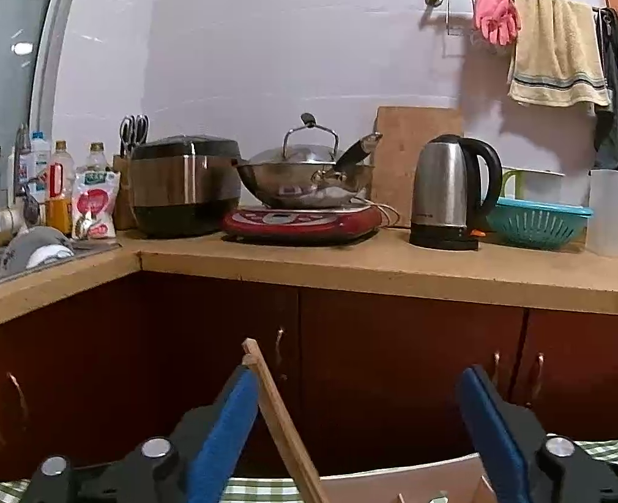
the teal colander at [538, 223] distance from lens: 71 centimeters
further back: the steel kettle at [449, 195] or the spot at [584, 203]: the spot at [584, 203]
lens-to-spot at [413, 329] distance: 55 centimeters
range to the red hob at [302, 220]: 72 centimeters
the beige towel at [556, 51] to the teal colander at [538, 223] dist: 53 centimeters
farther from viewpoint the beige towel at [556, 51] vs the wooden counter at [421, 275]: the beige towel
